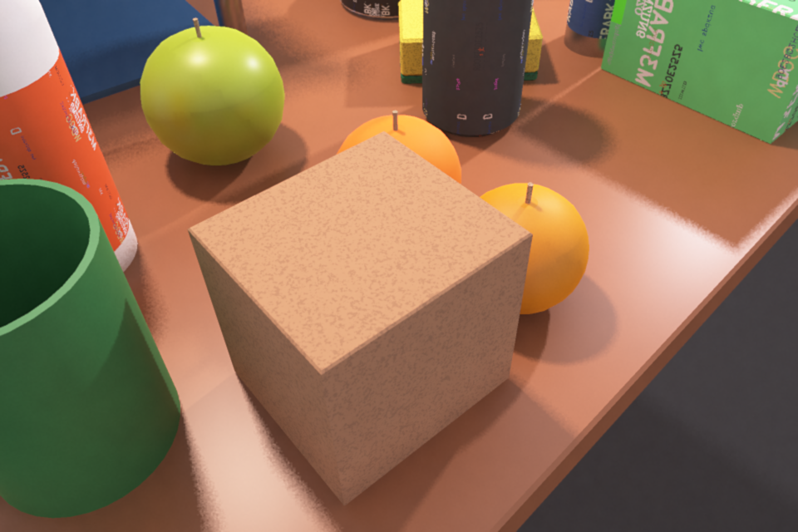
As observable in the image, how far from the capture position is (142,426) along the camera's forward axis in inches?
10.25

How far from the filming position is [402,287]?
0.22m

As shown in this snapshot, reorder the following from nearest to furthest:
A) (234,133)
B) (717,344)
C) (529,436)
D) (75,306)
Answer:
(75,306), (529,436), (234,133), (717,344)

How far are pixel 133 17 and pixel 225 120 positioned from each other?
0.24 m

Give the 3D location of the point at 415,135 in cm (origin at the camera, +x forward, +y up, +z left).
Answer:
(33.2, 6.4, -0.8)

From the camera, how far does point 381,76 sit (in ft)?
1.59

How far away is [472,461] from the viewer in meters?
0.28

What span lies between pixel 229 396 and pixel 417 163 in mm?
133

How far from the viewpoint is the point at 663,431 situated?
4.058 ft

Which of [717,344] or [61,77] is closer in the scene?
[61,77]

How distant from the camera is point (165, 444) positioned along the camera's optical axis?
0.917 feet

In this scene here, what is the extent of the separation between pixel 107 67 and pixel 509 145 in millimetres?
295

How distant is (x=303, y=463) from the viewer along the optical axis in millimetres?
278

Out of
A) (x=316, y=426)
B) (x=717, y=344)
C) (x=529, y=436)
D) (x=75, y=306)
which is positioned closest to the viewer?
(x=75, y=306)

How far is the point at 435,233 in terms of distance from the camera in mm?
241

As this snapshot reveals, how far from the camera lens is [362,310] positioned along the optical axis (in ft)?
0.71

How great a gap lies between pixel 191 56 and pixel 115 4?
25.5 centimetres

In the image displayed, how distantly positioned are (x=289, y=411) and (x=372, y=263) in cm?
7.1

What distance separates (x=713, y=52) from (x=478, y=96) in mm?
150

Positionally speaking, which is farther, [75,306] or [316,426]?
[316,426]

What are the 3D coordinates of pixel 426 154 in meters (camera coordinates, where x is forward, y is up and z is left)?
(0.327, 0.054, -0.013)

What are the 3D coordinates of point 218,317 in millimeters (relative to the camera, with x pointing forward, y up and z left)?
(280, -21, 75)

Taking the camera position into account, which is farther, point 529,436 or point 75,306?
point 529,436
